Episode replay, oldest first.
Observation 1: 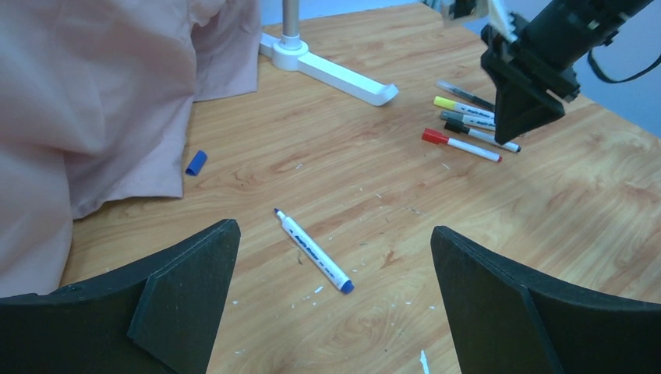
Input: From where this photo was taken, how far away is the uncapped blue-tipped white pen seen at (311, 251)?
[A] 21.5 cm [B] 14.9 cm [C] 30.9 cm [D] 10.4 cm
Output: [C] 30.9 cm
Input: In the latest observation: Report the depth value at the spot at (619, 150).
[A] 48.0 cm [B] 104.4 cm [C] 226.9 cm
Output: [A] 48.0 cm
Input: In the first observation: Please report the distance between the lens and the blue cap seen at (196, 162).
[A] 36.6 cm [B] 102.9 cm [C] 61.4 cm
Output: [A] 36.6 cm
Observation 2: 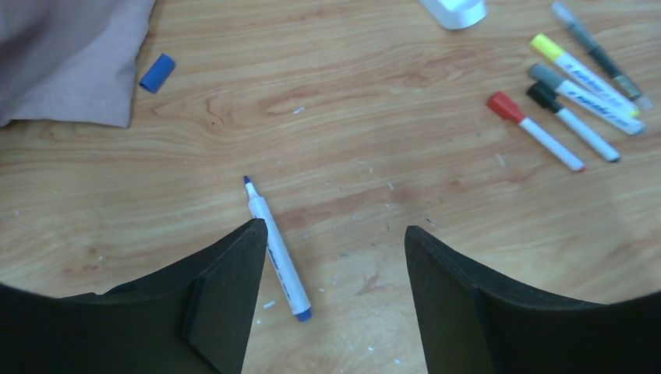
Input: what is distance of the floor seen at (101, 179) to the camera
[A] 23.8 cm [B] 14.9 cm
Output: [A] 23.8 cm
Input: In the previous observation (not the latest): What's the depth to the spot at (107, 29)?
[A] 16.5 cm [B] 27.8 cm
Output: [B] 27.8 cm
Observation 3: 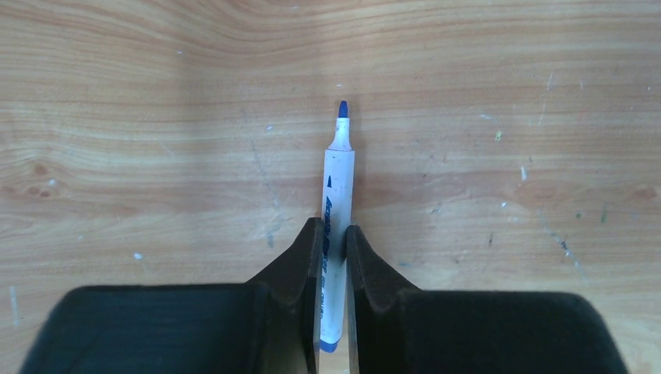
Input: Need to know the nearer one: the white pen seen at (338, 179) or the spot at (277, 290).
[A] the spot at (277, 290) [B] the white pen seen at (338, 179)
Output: [A] the spot at (277, 290)
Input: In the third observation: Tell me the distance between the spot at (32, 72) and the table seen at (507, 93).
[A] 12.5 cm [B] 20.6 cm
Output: [B] 20.6 cm
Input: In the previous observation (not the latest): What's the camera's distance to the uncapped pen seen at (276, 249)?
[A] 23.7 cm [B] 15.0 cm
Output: [A] 23.7 cm
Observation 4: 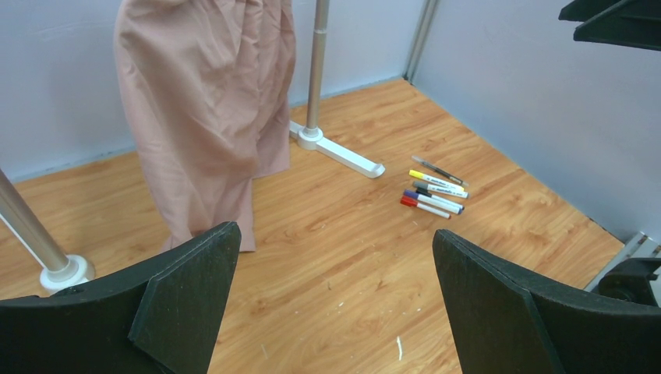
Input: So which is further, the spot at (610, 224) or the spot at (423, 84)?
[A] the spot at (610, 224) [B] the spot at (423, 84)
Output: [B] the spot at (423, 84)
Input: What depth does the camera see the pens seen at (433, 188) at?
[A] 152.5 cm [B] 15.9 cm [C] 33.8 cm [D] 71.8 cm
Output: [D] 71.8 cm
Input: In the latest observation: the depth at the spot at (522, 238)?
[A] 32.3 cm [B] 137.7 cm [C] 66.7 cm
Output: [C] 66.7 cm
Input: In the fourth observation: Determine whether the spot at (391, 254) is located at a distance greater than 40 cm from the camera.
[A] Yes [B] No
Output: [A] Yes
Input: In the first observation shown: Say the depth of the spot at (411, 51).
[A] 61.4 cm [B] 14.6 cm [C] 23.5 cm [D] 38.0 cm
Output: [A] 61.4 cm
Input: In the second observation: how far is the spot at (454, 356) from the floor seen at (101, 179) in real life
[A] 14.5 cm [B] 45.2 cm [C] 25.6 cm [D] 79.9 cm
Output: [C] 25.6 cm
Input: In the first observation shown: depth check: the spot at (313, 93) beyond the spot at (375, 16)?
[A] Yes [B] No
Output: [B] No
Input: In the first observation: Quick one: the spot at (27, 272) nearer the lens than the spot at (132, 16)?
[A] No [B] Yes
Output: [B] Yes
